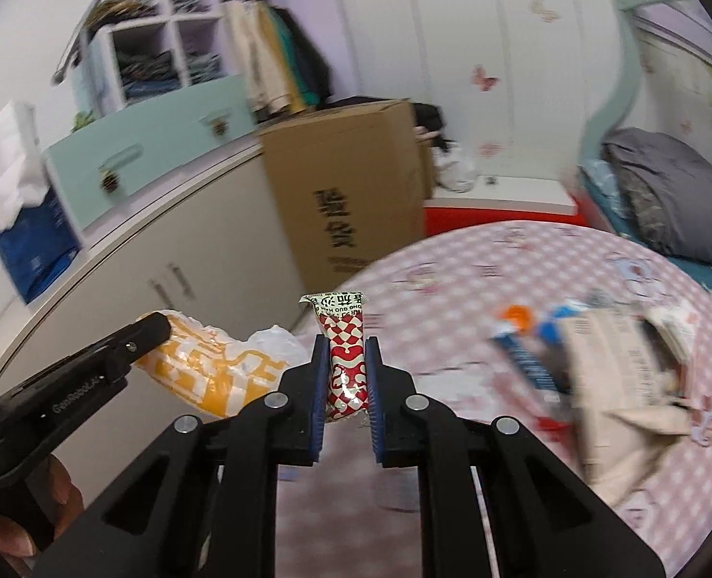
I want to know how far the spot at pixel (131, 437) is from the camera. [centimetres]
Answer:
53.4 cm.
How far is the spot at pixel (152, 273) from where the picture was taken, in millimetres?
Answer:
604 mm.
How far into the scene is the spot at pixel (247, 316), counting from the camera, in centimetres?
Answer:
95.6 cm.
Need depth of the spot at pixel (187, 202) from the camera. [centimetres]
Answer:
67.1 cm.
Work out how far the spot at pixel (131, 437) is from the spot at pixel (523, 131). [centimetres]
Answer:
186.7 cm.
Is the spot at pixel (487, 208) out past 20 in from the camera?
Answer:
Yes.
